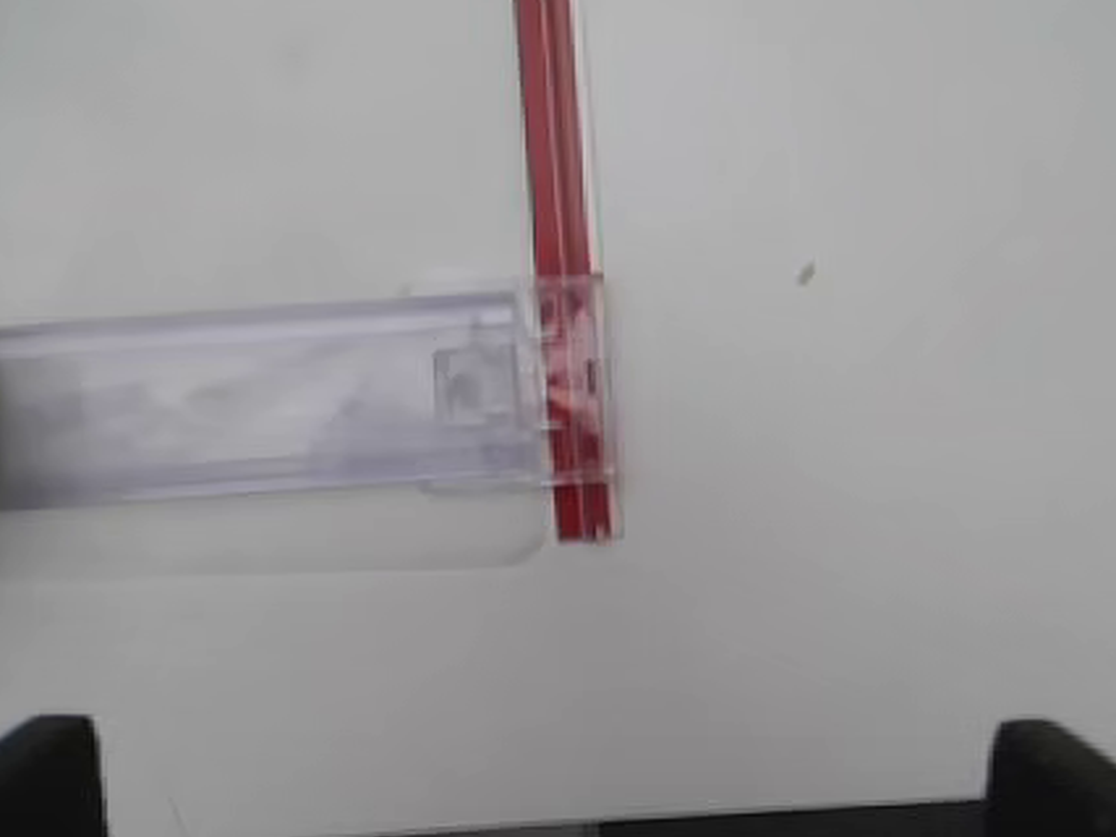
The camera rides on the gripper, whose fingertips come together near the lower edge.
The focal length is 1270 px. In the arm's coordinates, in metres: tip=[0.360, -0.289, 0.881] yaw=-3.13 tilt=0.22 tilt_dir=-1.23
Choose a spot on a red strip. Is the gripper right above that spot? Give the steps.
Red strip: at (578, 445)
Spot straight below the gripper: (589, 531)
Offset right in the image ≈ -0.002 m
Offset up in the image ≈ 0.016 m
Image right, in the arm's axes = (cos(yaw), sin(yaw)) = (cos(-3.13), sin(-3.13)) = (-1.000, -0.012)
Image up, in the arm's axes = (-sin(yaw), cos(yaw)) = (0.012, -1.000)
Move = offset right * image right + offset up * image up = -0.002 * (-1.000, -0.012) + 0.016 * (0.012, -1.000) = (0.002, -0.016) m
Target = tip + move = (0.360, -0.289) + (0.002, -0.016) = (0.362, -0.305) m
Length of the move = sqrt(0.002^2 + (-0.016)^2) = 0.016 m
Lined up (within 0.02 m)? 0.016 < 0.02, so yes
